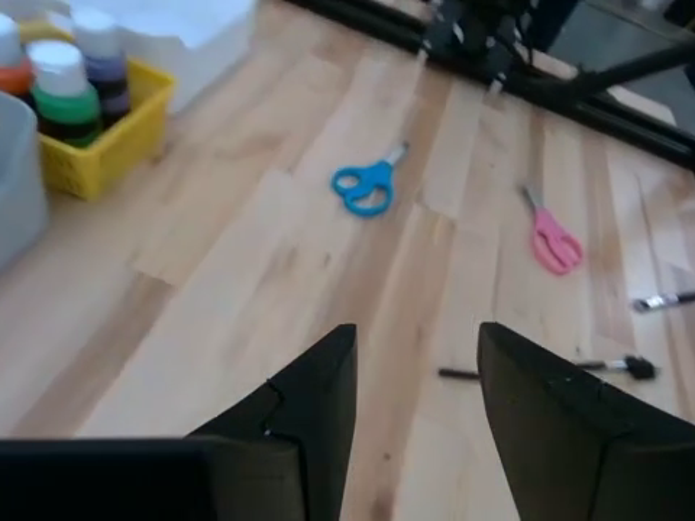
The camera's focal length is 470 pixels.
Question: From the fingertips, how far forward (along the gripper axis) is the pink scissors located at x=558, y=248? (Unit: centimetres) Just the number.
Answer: 33.8

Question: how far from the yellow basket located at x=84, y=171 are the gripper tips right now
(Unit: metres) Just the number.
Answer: 0.297

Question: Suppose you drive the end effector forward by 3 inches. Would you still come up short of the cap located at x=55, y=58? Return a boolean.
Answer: true

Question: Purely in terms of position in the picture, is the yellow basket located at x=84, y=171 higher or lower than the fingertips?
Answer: higher

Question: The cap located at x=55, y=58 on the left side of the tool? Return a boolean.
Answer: true

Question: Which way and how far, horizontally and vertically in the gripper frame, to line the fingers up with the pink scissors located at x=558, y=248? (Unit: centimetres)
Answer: right: 15.9, then down: 8.5

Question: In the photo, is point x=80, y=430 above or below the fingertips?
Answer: below

